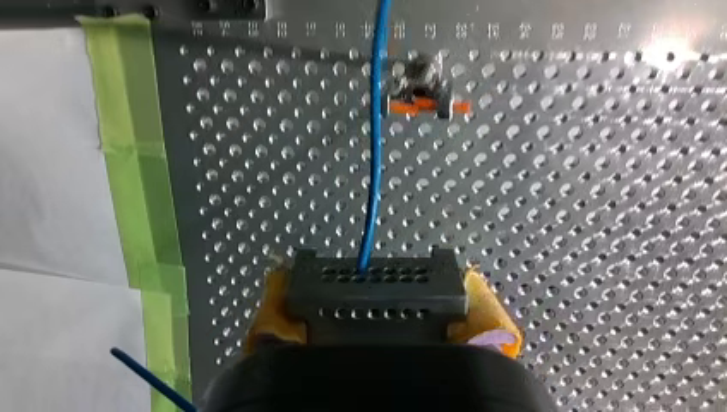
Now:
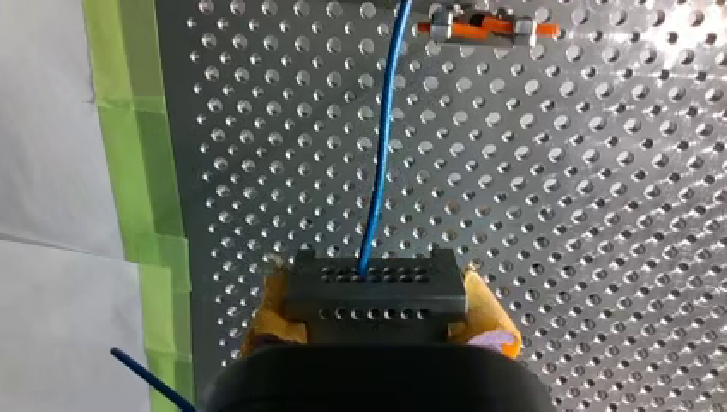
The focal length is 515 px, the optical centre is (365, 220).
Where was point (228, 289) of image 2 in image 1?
[224, 311]
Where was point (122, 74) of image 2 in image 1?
[126, 124]
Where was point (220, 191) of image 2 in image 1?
[214, 224]
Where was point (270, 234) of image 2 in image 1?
[259, 261]
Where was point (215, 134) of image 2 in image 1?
[209, 174]
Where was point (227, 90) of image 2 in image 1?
[219, 136]
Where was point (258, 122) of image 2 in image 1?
[247, 163]
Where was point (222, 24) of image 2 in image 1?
[214, 81]
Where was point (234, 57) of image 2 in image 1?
[225, 108]
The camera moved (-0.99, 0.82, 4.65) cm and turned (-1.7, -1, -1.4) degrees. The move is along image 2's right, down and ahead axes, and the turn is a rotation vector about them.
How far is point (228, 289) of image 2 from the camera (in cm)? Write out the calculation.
Match in image 1: (224, 311)
Lens distortion: small
With the camera's turn undone = (224, 311) rotated by (1.7, 1, 1.4) degrees = (232, 292)
Disparity in x = 232 - 228 = 4 px, too small to triangulate
Depth by eye ≈ 39.6 cm
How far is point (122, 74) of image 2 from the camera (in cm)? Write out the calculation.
Match in image 1: (126, 124)
Lens distortion: small
With the camera's turn undone = (126, 124) rotated by (1.7, 1, 1.4) degrees = (138, 103)
Disparity in y = 103 - 74 = 29 px
Pixels from centre = 103 - 220 = -117 px
Depth = (focal length * move down - pixels from centre * move ahead) / disparity = (515 * 0.82 - (-117) * 4.65) / 29 = (422.3 - (-544.05)) / 29 = 966.35 / 29 = 33.3 cm
